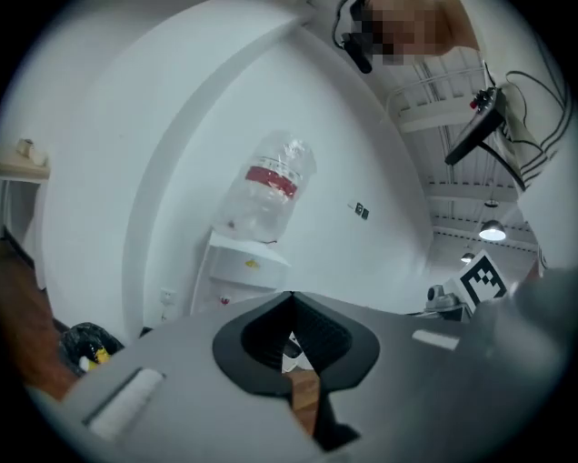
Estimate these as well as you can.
> From this vantage point, how far off is the spot at (406, 178)?
a) 100 cm
b) 161 cm
b
> Please tell me the depth of the dispenser at (242, 272) as seen from the camera.
a) 41 cm
b) 58 cm
c) 81 cm
a
> how far the spot at (363, 142) from the spot at (406, 178)
a) 121 cm
b) 340 cm
c) 203 cm
d) 72 cm
a
> Estimate the camera's range to the spot at (347, 209).
a) 106 cm
b) 58 cm
a
> From the camera, how far is the spot at (178, 290)?
a) 115 cm
b) 41 cm
c) 58 cm
d) 82 cm
c
